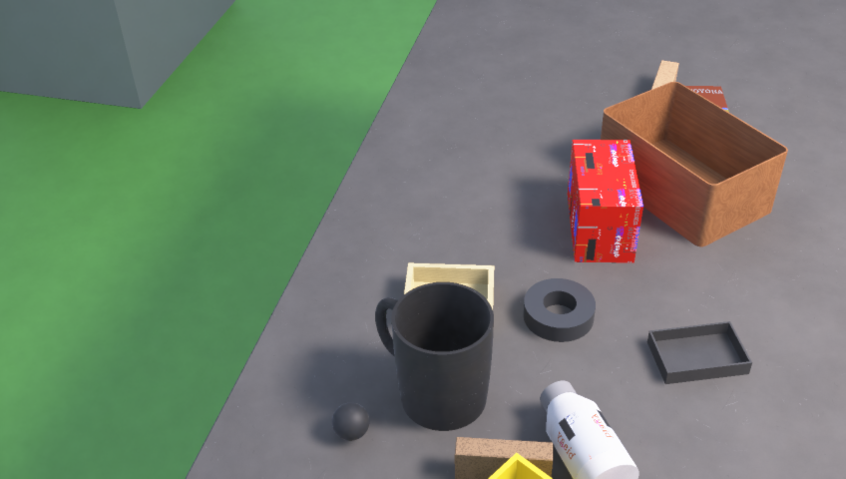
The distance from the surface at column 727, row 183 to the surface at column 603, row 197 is 13 centimetres.
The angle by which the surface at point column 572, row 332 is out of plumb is 0°.
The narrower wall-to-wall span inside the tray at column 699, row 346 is 5 centimetres.
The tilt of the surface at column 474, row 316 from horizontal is 89°.
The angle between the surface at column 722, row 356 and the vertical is 90°.
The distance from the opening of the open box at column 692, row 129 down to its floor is 8 centimetres.
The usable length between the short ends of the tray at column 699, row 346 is 7 centimetres.
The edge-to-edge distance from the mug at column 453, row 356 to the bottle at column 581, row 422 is 5 centimetres.
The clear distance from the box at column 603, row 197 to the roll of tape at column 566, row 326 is 5 centimetres.
